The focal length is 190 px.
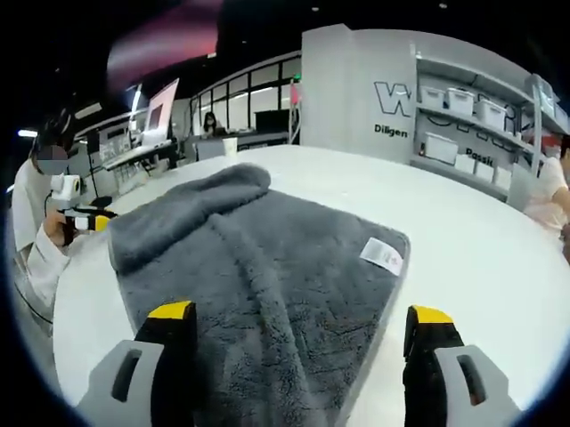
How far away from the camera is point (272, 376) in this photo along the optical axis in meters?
0.093

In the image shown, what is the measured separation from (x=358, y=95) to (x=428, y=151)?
123.3 centimetres

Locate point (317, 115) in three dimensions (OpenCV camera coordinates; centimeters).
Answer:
(32.5, -156.9, 245.3)

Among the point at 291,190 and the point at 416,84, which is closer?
the point at 291,190

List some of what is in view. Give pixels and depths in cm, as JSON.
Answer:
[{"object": "folded grey fleece towel", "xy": [267, 285], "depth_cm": 17.0}, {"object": "label", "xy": [385, 253], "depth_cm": 20.3}]

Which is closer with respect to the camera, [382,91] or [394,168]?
[394,168]

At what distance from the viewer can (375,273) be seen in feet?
0.592

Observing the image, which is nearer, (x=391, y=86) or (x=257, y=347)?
(x=257, y=347)

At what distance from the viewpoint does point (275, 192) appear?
37.6 cm

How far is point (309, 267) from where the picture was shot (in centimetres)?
19.1

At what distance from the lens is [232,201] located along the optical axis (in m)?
0.313

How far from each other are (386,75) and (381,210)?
2.572m

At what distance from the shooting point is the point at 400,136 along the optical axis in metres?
2.004

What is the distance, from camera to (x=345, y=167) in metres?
0.607

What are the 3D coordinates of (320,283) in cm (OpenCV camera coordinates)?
(2.4, 5.9, 17.2)

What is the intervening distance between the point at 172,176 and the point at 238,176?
39.4cm

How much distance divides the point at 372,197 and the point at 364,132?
235.9cm

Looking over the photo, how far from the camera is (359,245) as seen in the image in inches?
8.71
